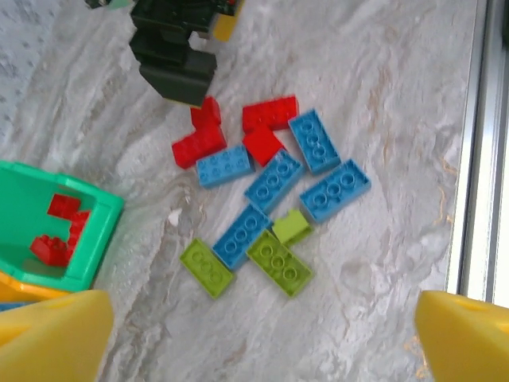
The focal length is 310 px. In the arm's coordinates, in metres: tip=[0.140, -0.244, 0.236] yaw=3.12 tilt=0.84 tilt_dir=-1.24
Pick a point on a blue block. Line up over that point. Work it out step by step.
Blue block: pixel (347, 182)
Spot straight below the gripper: (350, 300)
Error right in the image ≈ 0.010 m
Error up in the image ≈ 0.107 m
Image right, in the arm's axes = (cos(yaw), sin(yaw)) = (cos(3.12), sin(3.12)) = (-1.000, 0.022)
Image up, in the arm's axes = (-sin(yaw), cos(yaw)) = (-0.022, -1.000)
Move = error right * image right + error up * image up = 0.010 * (-1.000, 0.022) + 0.107 * (-0.022, -1.000) = (-0.012, -0.107) m
New position = tip + move = (0.140, -0.244) + (-0.012, -0.107) = (0.128, -0.351) m
Length of the move = sqrt((-0.012)^2 + (-0.107)^2) = 0.108 m
Lined up to begin with (within 0.02 m)? 0.108 >= 0.02, so no
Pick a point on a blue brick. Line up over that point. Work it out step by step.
Blue brick: pixel (283, 171)
Spot straight below the gripper: (350, 300)
Error right in the image ≈ -0.055 m
Error up in the image ≈ 0.129 m
Image right, in the arm's axes = (cos(yaw), sin(yaw)) = (cos(3.12), sin(3.12)) = (-1.000, 0.022)
Image up, in the arm's axes = (-sin(yaw), cos(yaw)) = (-0.022, -1.000)
Move = error right * image right + error up * image up = -0.055 * (-1.000, 0.022) + 0.129 * (-0.022, -1.000) = (0.052, -0.130) m
New position = tip + move = (0.140, -0.244) + (0.052, -0.130) = (0.192, -0.374) m
Length of the move = sqrt(0.052^2 + (-0.130)^2) = 0.140 m
Lined up to begin with (within 0.02 m)? 0.140 >= 0.02, so no
